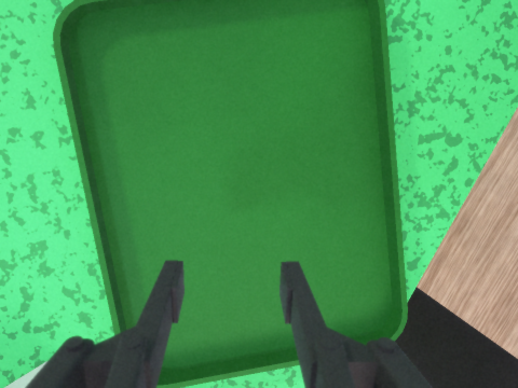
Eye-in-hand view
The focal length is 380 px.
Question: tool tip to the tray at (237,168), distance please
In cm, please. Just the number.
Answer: 7.4

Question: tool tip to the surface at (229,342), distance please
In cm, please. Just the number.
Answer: 9.0

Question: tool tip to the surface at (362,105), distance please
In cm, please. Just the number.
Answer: 12.2

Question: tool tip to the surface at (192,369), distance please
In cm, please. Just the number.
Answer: 10.2

